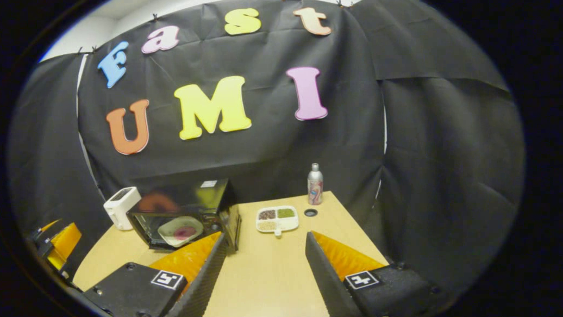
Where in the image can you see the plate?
(180, 231)

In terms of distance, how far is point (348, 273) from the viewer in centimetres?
7.6

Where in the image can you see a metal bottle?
(315, 184)

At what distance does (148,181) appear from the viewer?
2.520ft

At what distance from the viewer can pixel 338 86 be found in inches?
33.60

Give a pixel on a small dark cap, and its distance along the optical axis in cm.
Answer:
(310, 212), 67.1 cm

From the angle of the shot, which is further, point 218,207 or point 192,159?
point 192,159

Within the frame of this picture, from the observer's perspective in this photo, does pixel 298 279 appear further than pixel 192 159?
No

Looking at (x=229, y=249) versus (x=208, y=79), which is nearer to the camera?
(x=229, y=249)

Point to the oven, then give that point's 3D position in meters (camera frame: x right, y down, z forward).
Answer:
[184,210], at (-0.271, 0.164, 0.416)

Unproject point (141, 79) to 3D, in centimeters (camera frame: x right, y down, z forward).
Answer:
(-71.8, -49.8, 60.1)

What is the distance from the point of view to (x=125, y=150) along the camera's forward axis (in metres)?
0.695

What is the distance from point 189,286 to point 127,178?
43.43 inches

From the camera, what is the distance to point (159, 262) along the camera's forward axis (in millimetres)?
72

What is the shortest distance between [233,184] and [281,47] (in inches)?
34.71

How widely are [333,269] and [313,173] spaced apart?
64.8cm

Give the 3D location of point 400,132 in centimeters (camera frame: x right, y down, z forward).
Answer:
(66.2, -16.9, 79.2)

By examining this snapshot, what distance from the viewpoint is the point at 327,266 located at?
3.39 inches

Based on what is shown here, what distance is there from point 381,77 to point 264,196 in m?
1.060

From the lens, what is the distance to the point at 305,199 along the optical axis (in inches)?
30.91

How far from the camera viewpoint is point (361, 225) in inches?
42.91
